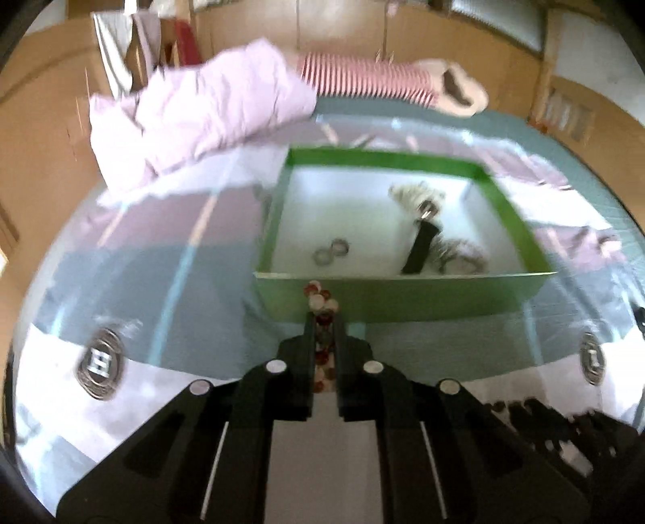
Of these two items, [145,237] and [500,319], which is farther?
[145,237]

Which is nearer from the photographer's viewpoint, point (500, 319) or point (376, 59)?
point (500, 319)

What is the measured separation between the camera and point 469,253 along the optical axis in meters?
0.262

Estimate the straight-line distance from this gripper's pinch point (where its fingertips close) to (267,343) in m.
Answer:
0.091

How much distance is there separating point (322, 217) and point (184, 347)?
0.214 meters

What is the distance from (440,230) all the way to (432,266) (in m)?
0.040

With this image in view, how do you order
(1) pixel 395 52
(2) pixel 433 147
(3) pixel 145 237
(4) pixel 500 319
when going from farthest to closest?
(1) pixel 395 52 → (2) pixel 433 147 → (3) pixel 145 237 → (4) pixel 500 319

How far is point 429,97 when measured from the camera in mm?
710

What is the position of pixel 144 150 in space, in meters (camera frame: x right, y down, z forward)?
(-0.319, -0.189, 0.331)

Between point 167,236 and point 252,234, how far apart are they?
12.7 centimetres

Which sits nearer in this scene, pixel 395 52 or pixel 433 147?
pixel 433 147

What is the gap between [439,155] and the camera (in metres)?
0.291

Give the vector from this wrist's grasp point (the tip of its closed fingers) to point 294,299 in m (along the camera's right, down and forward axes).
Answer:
(-0.021, -0.002, 0.051)

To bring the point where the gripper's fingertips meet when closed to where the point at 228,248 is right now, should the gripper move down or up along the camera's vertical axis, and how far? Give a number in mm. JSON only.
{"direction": "up", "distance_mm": 43}

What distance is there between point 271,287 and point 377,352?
105 mm

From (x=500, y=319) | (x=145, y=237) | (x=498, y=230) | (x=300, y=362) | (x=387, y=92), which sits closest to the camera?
(x=300, y=362)

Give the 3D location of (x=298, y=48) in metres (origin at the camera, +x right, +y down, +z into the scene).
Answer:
(-0.103, -0.887, 0.782)

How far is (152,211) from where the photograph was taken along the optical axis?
32.3 cm

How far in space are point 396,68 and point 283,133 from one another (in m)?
0.621

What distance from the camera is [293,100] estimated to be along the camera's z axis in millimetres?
492

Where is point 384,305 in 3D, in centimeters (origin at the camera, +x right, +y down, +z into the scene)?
(4.9, 3.9, 18.7)

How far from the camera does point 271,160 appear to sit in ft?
1.342

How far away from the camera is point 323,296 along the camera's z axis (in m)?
0.132

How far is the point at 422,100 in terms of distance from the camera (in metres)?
0.725

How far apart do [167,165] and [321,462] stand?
49.8cm

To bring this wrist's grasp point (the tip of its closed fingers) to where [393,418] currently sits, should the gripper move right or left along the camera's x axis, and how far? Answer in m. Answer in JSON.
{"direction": "right", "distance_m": 0.019}

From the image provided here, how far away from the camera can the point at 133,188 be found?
0.353m
